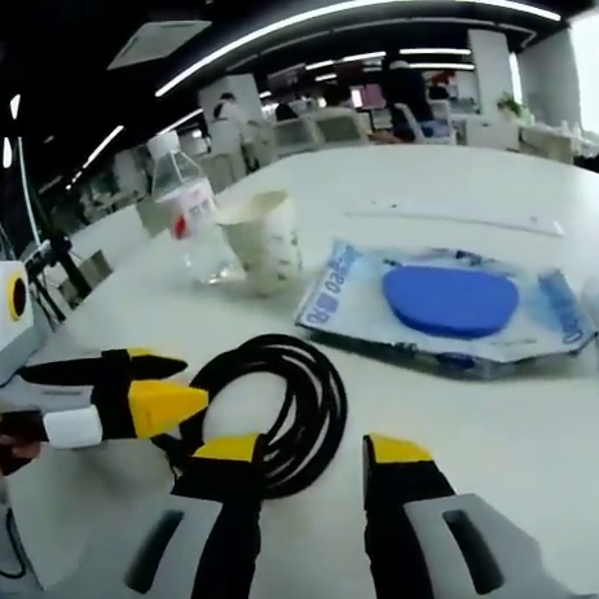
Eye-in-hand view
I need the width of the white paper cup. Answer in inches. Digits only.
2.1
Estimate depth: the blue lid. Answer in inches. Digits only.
6.8
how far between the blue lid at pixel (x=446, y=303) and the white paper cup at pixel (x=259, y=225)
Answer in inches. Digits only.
5.8
